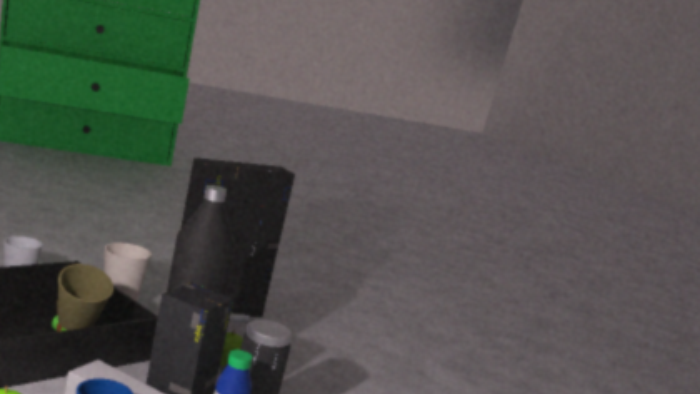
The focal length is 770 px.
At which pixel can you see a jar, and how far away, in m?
[265,369], 1.048 m

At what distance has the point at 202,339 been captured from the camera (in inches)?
38.86

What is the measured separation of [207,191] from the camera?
108.8 centimetres

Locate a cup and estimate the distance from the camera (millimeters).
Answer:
(84, 287), 1151 millimeters

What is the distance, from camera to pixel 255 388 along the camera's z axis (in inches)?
41.43

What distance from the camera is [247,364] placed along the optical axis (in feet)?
3.196

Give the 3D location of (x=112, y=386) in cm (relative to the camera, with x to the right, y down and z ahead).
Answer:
(-29.8, 23.8, 92.3)

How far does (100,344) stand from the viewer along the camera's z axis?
110.3 cm

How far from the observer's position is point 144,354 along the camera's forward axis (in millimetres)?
1178

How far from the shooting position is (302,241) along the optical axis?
6.950 ft

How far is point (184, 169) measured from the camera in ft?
8.738

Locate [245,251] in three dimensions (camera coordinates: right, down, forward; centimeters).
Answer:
(-19.6, 10.0, 143.5)
